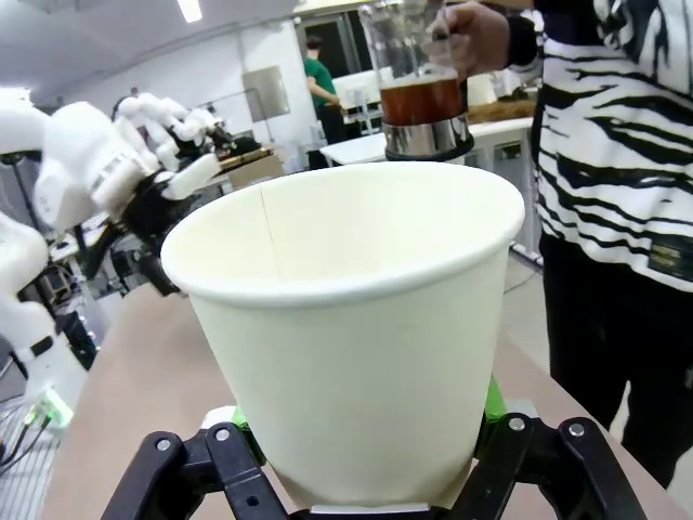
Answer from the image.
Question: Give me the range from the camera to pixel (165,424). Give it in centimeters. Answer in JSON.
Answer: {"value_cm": 41.8}

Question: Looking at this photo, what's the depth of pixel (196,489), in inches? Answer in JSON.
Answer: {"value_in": 3.7}

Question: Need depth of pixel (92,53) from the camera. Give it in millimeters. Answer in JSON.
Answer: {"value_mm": 3834}

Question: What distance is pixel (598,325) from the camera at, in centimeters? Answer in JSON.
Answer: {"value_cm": 41.7}

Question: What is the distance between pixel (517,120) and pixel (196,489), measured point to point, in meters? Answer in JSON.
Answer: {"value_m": 1.975}

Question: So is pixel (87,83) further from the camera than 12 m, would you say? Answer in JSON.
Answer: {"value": false}

